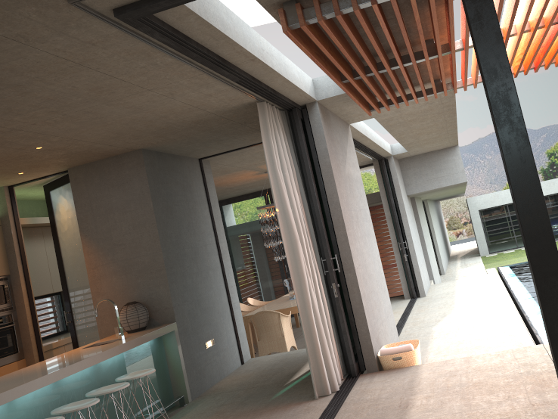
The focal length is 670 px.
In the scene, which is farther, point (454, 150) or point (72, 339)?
point (454, 150)

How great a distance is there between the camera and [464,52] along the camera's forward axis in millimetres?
5691

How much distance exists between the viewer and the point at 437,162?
1635 cm

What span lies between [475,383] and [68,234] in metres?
5.31

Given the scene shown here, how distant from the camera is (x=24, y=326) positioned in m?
8.26

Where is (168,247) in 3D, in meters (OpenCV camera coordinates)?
(-1.31, 0.45, 7.95)

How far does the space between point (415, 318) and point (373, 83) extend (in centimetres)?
682

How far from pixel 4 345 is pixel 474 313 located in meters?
7.32

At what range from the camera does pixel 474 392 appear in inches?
217

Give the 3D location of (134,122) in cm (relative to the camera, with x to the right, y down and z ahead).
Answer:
(-139, -84, 642)

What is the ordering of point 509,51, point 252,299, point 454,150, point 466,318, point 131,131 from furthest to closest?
point 454,150, point 252,299, point 466,318, point 131,131, point 509,51

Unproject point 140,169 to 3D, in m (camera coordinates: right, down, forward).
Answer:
(-1.63, -0.47, 7.84)

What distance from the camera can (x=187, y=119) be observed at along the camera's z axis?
6.83 meters

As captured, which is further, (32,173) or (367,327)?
(32,173)

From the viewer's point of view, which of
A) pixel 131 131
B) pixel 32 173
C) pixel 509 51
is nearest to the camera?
pixel 509 51

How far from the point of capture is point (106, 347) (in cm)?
653

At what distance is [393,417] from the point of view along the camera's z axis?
17.6 ft

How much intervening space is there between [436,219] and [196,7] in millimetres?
27398

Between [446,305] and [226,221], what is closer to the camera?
[446,305]

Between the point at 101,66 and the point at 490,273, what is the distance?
14.2 meters

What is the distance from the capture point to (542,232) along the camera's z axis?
2918mm

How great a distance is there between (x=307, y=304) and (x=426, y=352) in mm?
3160

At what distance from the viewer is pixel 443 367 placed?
6.63 m
